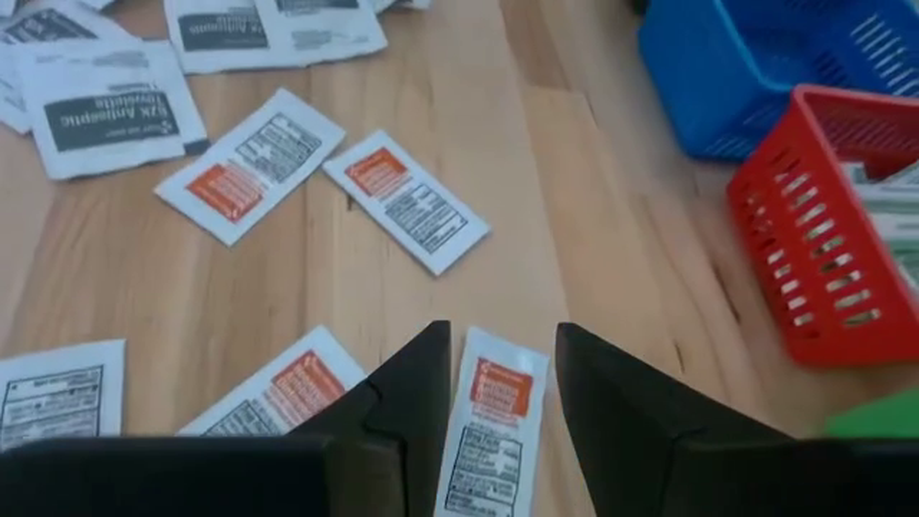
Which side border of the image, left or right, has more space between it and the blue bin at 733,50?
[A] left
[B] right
[A]
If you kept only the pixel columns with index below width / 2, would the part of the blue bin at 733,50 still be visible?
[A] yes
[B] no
[B]
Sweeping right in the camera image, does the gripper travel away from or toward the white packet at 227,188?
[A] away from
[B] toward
[A]
